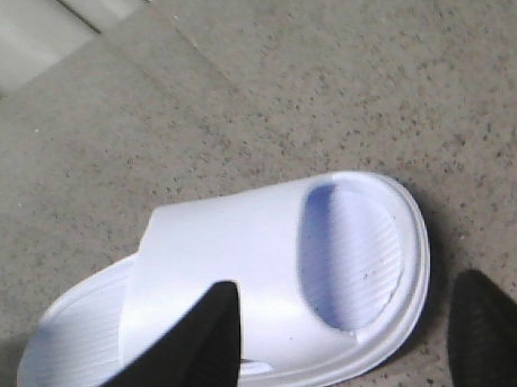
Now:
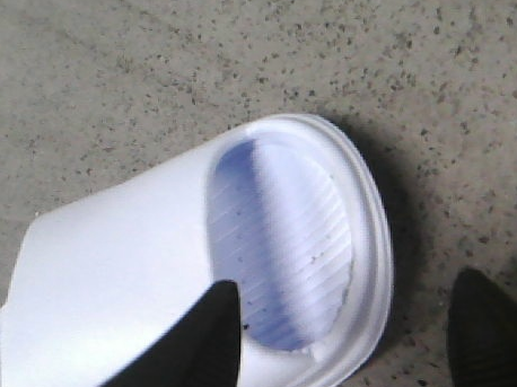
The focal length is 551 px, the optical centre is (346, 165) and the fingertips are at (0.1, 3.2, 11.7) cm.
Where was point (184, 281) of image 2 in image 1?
[273, 272]
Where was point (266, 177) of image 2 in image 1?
[338, 214]
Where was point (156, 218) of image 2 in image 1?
[258, 222]
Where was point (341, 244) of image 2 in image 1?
[391, 265]
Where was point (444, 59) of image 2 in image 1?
[487, 158]
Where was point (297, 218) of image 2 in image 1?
[357, 246]
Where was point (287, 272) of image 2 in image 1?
[341, 283]
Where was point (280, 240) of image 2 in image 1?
[340, 261]
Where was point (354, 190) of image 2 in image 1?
[410, 228]
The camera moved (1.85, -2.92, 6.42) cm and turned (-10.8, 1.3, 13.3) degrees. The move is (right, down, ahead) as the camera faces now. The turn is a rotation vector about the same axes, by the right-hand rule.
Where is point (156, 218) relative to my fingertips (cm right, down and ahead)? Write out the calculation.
Same point in image 1: (258, 222)
Lens distortion: small
Without the rotation = (258, 222) rotated by (10.8, -1.3, -13.3) degrees = (249, 139)
Parallax in x = 249 - 156 = 93 px
Pixels from centre = 249 - 346 = -97 px
Depth = (focal length × move right - pixels from centre × move ahead) / parallax = (551 × 1.85 - (-97) × 6.42) / 93 = (1019.35 - (-622.74)) / 93 = 1642.09 / 93 = 17.7 cm
Right of the camera = (x - centre x) × depth / focal length = (156 - 346) × 17.7 / 551 = -6.1 cm
Down from the camera = (y - centre y) × depth / focal length = (218 - 165) × 17.7 / 551 = 1.7 cm
Offset = (right, down, depth) - fingertips = (-6.1, 1.7, 17.7) - (0.1, 3.2, 11.7) = (-6.2, -1.5, 6.0) cm
Would the fingertips close on that exact spot? no
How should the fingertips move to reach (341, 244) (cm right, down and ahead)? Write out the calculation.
Same point in image 1: (391, 265)
Lens distortion: small
Without the rotation = (391, 265) rotated by (10.8, -1.3, -13.3) degrees = (387, 150)
Parallax in y = 150 - 244 = -94 px
Pixels from centre = 150 - 165 = -15 px
Depth = (focal length × move down - pixels from centre × move ahead) / parallax = (551 × (-2.92) - (-15) × 6.42) / (-94) = (-1608.92 - (-96.3)) / (-94) = -1512.62 / (-94) = 16.1 cm
Right of the camera = (x - centre x) × depth / focal length = (341 - 346) × 16.1 / 551 = -0.1 cm
Down from the camera = (y - centre y) × depth / focal length = (244 - 165) × 16.1 / 551 = 2.3 cm
Offset = (right, down, depth) - fingertips = (-0.1, 2.3, 16.1) - (0.1, 3.2, 11.7) = (-0.2, -0.9, 4.4) cm
Would the fingertips close on that exact spot? no
